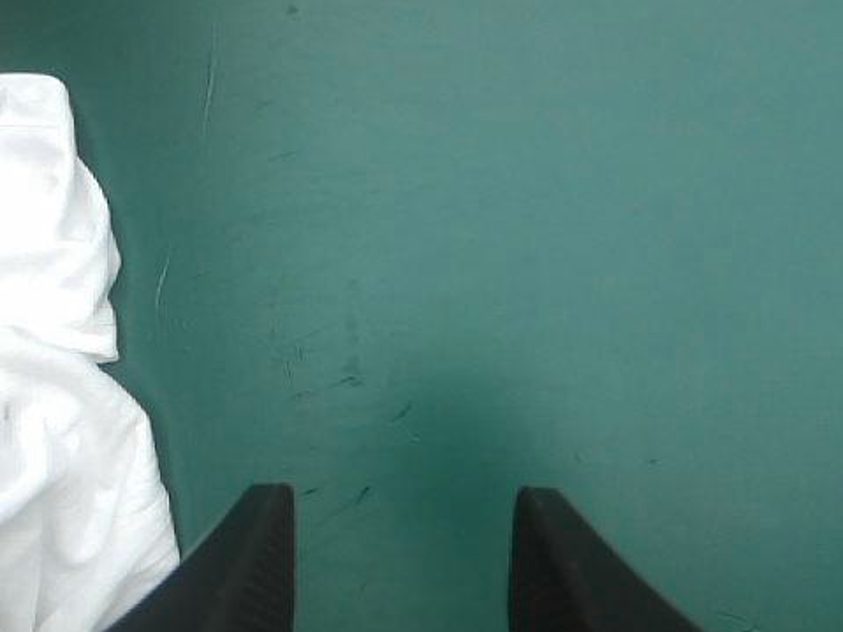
(1) I need the distance between the fingertips and the fabric @ (0, 520). Report lengths in cm. A rough figure will do. Answer in JSON.
Solution: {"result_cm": 22}
